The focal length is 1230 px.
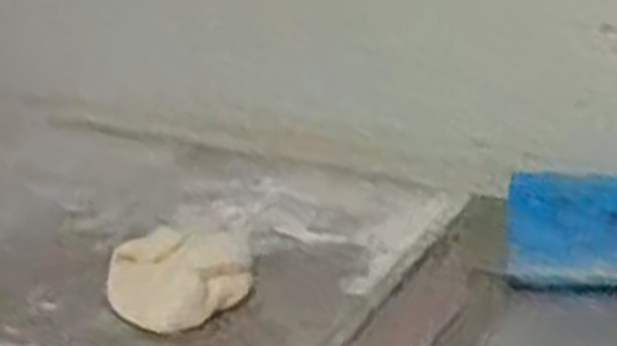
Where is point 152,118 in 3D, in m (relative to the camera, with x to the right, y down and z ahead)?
(-0.109, -0.038, 0.856)

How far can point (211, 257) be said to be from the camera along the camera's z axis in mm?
638

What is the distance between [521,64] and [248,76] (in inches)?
7.60

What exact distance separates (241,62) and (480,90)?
172 millimetres

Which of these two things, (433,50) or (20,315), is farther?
(433,50)

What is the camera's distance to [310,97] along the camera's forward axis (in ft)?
2.90

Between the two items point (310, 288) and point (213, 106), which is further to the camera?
point (213, 106)

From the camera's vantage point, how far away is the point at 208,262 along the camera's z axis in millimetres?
633

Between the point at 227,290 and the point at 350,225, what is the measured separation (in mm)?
103

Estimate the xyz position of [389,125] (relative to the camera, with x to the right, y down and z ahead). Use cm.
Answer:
(5.8, -3.4, 89.4)

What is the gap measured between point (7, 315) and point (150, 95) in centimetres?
25.0

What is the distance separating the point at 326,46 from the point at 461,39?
96mm

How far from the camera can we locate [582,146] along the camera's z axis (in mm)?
878

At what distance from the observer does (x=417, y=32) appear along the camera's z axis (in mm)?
880

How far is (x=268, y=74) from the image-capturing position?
874 millimetres

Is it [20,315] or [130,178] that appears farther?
[130,178]

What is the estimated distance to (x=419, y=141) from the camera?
2.930ft

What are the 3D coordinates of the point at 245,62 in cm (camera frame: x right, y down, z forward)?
(-4.4, -7.8, 86.7)

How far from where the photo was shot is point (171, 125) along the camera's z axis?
86.1 cm

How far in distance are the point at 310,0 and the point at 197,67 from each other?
92 mm

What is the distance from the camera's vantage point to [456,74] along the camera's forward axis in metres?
0.88
